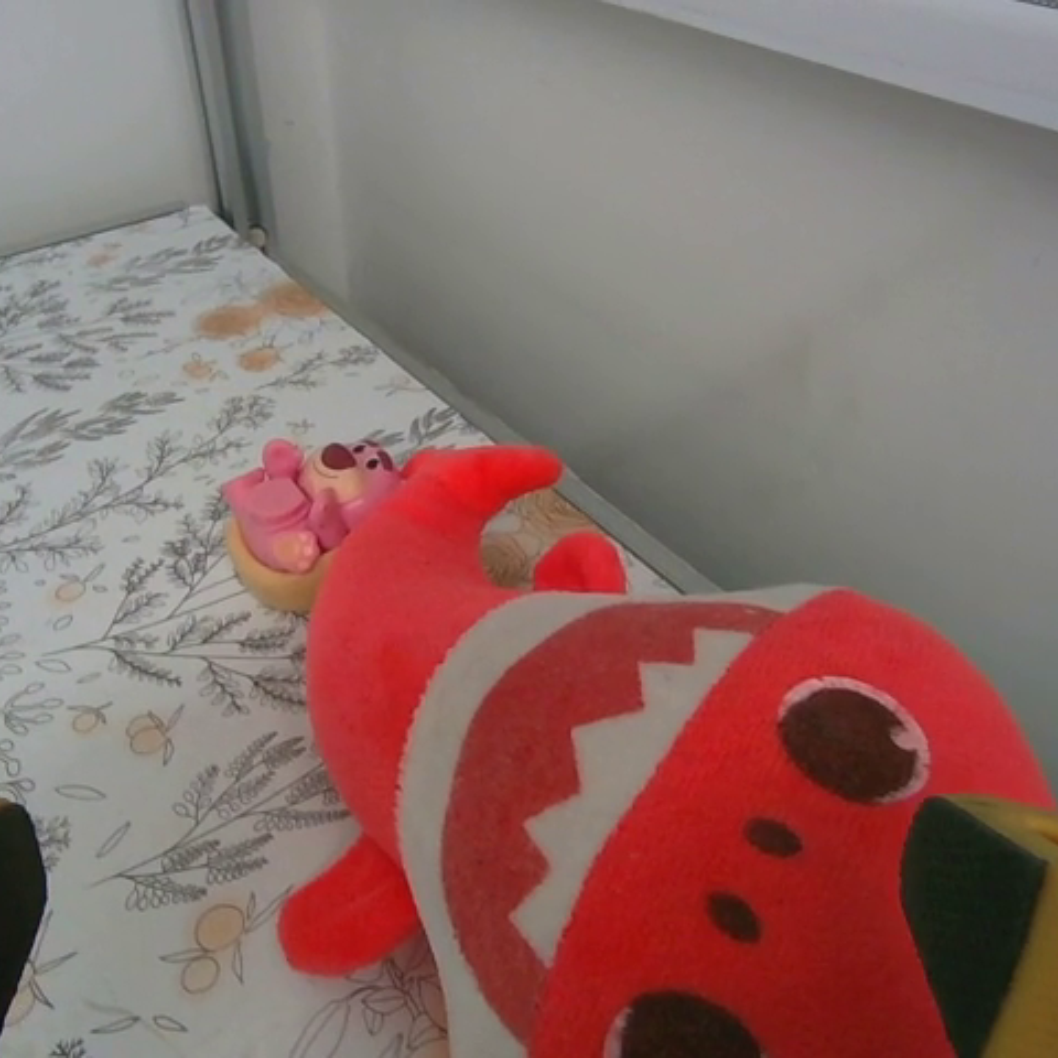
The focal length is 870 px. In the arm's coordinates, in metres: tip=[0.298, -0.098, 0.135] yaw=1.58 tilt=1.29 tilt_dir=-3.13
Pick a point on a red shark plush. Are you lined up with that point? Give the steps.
Red shark plush: at (633, 805)
Going straight down, the gripper lands at: (477, 1048)
Gap right in the picture ≈ 0.026 m
Gap up in the picture ≈ 0.027 m
Picture right, in the arm's axes = (cos(yaw), sin(yaw)) = (cos(1.58), sin(1.58)) = (-0.009, 1.000)
Picture up, in the arm's axes = (-sin(yaw), cos(yaw)) = (-1.000, -0.009)
Move = gap right * picture right + gap up * picture up = 0.026 * (-0.009, 1.000) + 0.027 * (-1.000, -0.009) = (-0.027, 0.026) m
New position = tip + move = (0.298, -0.098) + (-0.027, 0.026) = (0.271, -0.072) m
Distance to move = sqrt((-0.027)^2 + 0.026^2) = 0.037 m
Lined up (within 0.02 m)? 0.037 >= 0.02, so no
